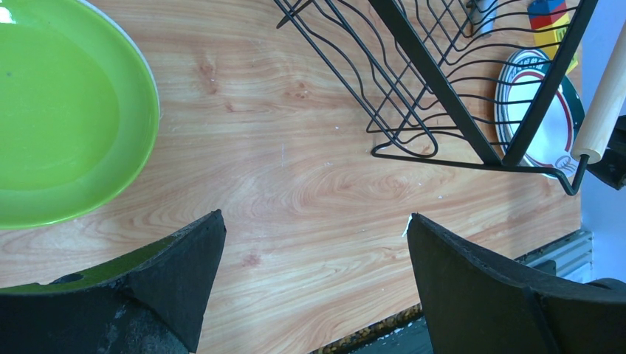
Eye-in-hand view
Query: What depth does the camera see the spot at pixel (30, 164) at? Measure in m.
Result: 0.207 metres
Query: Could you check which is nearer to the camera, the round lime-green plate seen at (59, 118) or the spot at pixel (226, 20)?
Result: The round lime-green plate seen at (59, 118)
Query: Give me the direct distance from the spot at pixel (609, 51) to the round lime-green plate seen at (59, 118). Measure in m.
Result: 0.966 metres
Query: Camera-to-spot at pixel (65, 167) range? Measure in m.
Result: 0.216 metres
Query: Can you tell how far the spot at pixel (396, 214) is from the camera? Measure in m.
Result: 0.397 metres
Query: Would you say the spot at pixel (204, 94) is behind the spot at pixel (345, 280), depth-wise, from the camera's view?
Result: No
